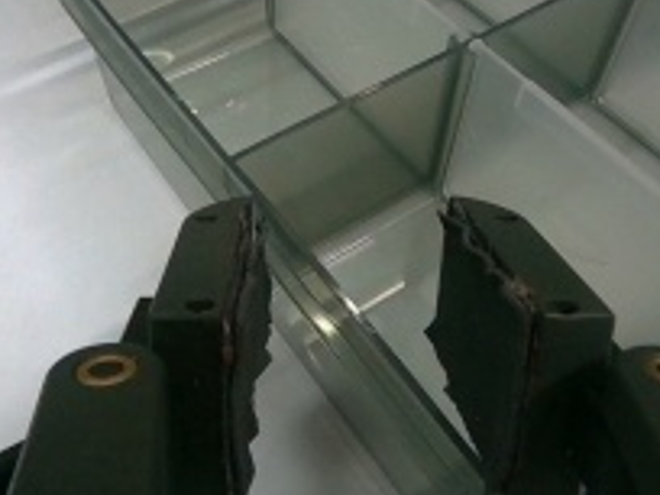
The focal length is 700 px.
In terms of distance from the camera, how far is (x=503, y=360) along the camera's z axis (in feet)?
0.25

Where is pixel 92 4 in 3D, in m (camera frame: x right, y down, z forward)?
(-0.040, -0.041, 0.116)

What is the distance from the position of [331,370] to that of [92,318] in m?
0.05

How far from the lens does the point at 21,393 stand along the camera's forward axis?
12.5 cm

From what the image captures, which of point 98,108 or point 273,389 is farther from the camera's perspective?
point 98,108

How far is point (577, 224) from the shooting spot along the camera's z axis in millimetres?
120

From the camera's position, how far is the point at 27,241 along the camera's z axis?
144 mm

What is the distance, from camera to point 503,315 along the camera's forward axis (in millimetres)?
76

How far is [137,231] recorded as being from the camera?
146 millimetres

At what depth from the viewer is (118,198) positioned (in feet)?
0.49

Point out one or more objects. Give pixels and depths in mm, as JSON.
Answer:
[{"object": "box", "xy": [328, 14], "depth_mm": 153}]

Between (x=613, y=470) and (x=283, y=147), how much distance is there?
6.0 cm

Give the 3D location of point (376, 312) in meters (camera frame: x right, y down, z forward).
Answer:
(0.009, 0.012, 0.135)

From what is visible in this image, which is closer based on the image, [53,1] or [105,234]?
[105,234]

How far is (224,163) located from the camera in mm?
96

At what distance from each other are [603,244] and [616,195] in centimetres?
1.0

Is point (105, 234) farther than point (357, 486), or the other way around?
point (105, 234)

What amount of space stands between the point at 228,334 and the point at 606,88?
129mm
